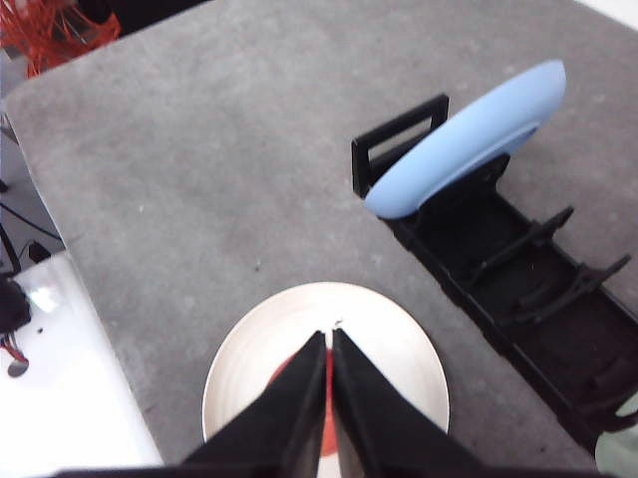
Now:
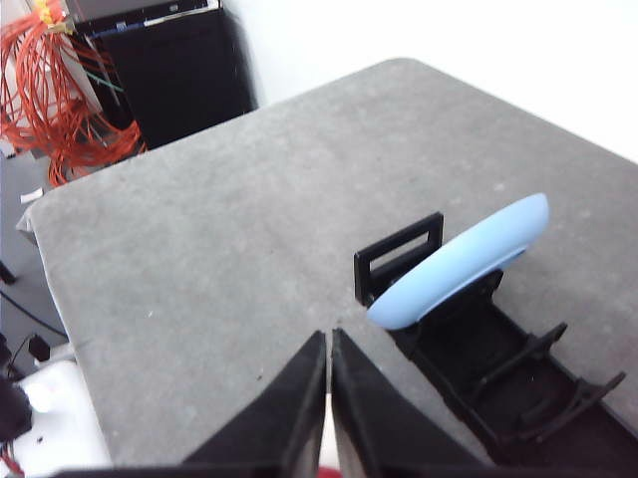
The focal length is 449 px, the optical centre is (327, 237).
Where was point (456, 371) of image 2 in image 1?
[454, 260]
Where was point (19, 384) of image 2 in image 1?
[14, 279]
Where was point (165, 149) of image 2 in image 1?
[144, 34]
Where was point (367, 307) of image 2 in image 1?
[364, 197]
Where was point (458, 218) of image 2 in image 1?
[463, 105]
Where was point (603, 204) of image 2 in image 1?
[619, 88]
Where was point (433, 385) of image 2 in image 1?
[431, 274]
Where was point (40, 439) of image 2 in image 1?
[40, 330]
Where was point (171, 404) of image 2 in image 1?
[169, 295]
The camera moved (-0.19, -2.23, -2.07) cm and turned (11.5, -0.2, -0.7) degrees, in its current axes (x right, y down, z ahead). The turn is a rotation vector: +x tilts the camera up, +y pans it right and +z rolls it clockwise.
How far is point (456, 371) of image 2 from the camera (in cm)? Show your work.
Same point in image 1: (454, 260)
Lens distortion: small
Without the rotation = (454, 260) rotated by (-11.5, 0.2, 0.7) degrees = (459, 354)
Shift in y = 354 - 371 = -17 px
Pixels from centre = 354 - 237 = 117 px
Depth = (focal length * move down - pixels from centre * move ahead) / shift = (449 * (-2.23) - 117 * (-2.07)) / (-17) = (-1001.27 - (-242.19)) / (-17) = -759.08 / (-17) = 44.7 cm
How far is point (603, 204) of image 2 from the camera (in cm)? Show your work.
Same point in image 1: (619, 88)
Lens distortion: small
Without the rotation = (619, 88) rotated by (-11.5, 0.2, 0.7) degrees = (610, 186)
Shift in y = 186 - 204 = -18 px
Pixels from centre = 186 - 237 = -51 px
Depth = (focal length * move down - pixels from centre * move ahead) / shift = (449 * (-2.23) - (-51) * (-2.07)) / (-18) = (-1001.27 - 105.57) / (-18) = -1106.84 / (-18) = 61.5 cm
